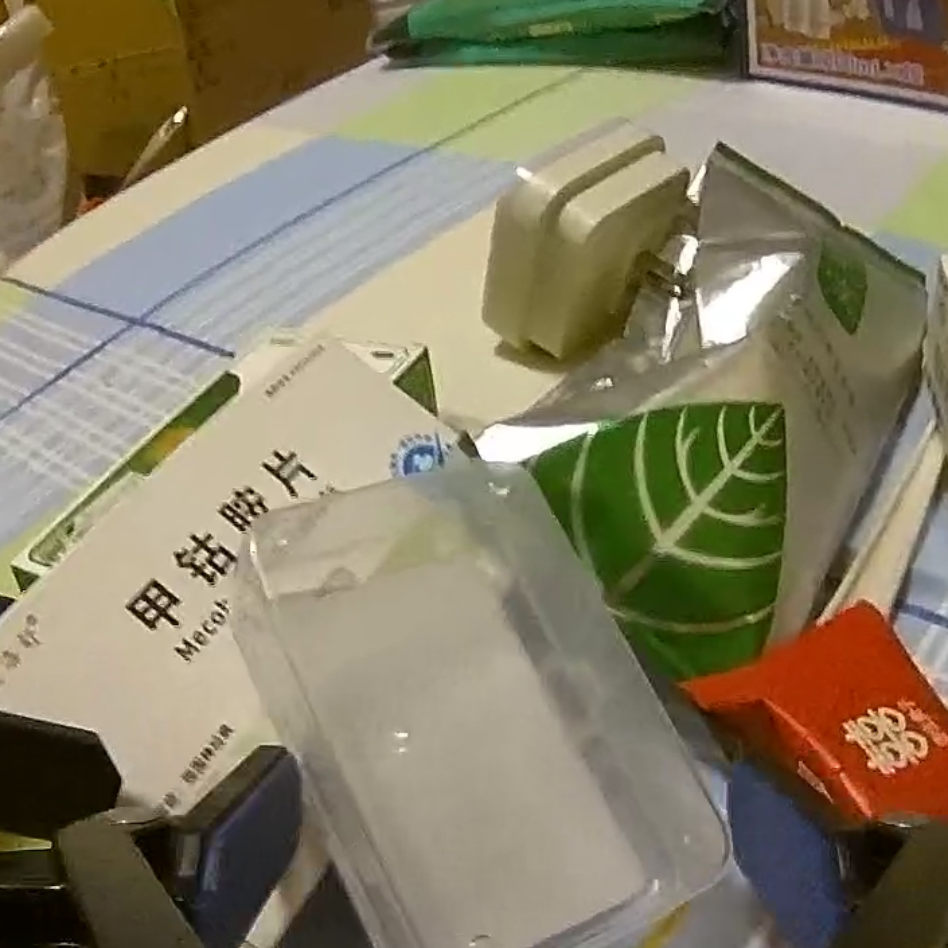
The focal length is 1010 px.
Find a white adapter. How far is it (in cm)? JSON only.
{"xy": [578, 238], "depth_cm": 26.4}
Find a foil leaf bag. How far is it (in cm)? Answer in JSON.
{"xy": [706, 460], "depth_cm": 20.3}
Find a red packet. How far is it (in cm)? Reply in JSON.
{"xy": [867, 729], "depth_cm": 16.9}
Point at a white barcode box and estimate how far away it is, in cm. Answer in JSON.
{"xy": [195, 595], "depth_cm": 17.5}
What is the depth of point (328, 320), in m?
0.344
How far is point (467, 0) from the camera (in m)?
0.526
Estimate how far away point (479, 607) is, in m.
0.149
